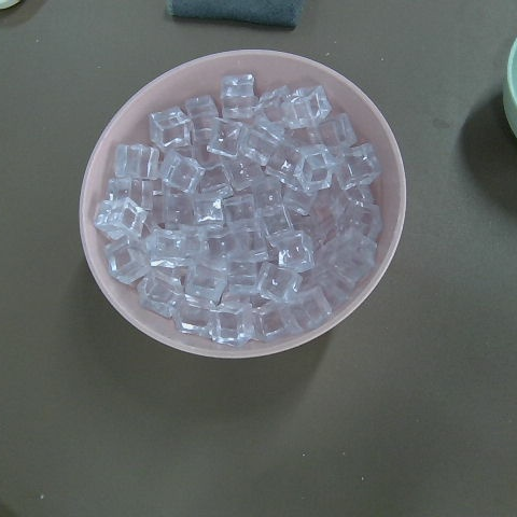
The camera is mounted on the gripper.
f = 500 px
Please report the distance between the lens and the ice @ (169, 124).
Maybe 35 cm.
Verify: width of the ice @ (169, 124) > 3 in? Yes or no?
no
